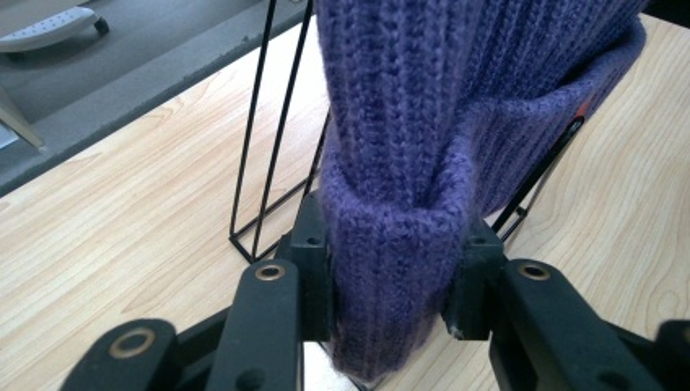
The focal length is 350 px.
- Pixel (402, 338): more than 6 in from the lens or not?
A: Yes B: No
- B
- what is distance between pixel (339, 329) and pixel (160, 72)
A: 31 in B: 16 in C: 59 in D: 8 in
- C
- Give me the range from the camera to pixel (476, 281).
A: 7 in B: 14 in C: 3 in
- C
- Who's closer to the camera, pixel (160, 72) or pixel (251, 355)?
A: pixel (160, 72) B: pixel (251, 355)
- B
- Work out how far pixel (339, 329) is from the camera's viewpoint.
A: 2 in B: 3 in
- B
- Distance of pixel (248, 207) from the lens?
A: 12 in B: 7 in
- A
